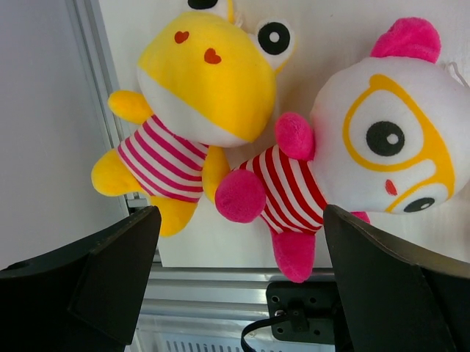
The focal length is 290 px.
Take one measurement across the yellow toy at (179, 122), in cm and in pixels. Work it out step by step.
Physical span ≈ 16.2 cm
Opposite edges: (130, 191), (244, 32)
Span in pixels = sqrt((244 - 130)^2 + (191 - 32)^2) = 196 px
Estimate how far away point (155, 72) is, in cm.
20.3
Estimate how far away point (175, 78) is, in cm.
19.6
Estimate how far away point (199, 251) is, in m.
0.331
